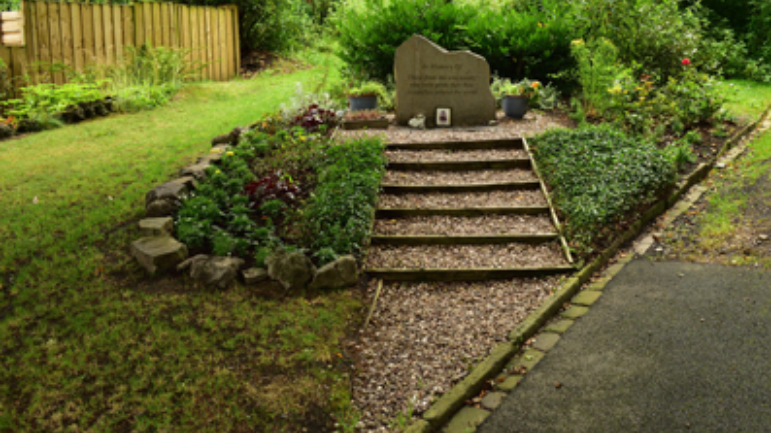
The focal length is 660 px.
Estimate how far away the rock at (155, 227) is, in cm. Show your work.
Opposite edges: (138, 227), (173, 225)
Actual size ≈ 28.2 cm
Size in pixels = √((173 − 138)² + (227 − 225)²) = 35 px
Distance = focal length × actual size / size in pixels = 660 × 28.2 / 35 = 531.8 cm
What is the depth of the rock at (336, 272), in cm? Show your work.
Opposite edges: (309, 284), (358, 274)
Actual size ≈ 38.4 cm
Size in pixels = √((358 − 309)² + (284 − 274)²) = 50 px
Distance = focal length × actual size / size in pixels = 660 × 38.4 / 50 = 506.9 cm
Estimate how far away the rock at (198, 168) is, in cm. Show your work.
Opposite edges: (186, 175), (219, 154)
Actual size ≈ 37.9 cm
Size in pixels = √((219 − 186)² + (175 − 154)²) = 39 px
Distance = focal length × actual size / size in pixels = 660 × 37.9 / 39 = 641.4 cm
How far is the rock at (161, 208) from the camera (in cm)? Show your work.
Opposite edges: (145, 209), (178, 206)
Actual size ≈ 28.2 cm
Size in pixels = √((178 − 145)² + (209 − 206)²) = 33 px
Distance = focal length × actual size / size in pixels = 660 × 28.2 / 33 = 564.0 cm
